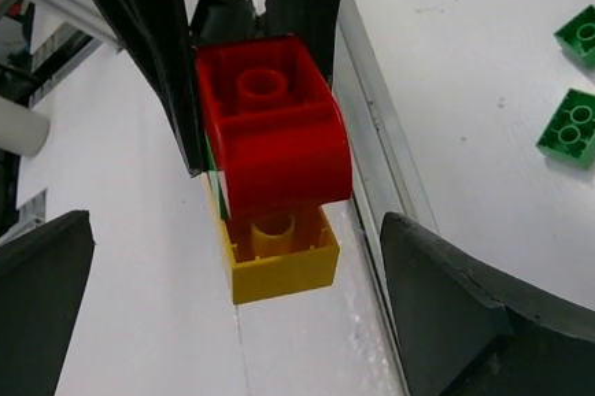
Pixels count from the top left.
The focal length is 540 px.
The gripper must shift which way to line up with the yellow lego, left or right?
My answer: right.
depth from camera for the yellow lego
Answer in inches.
Roughly 6.1 inches.
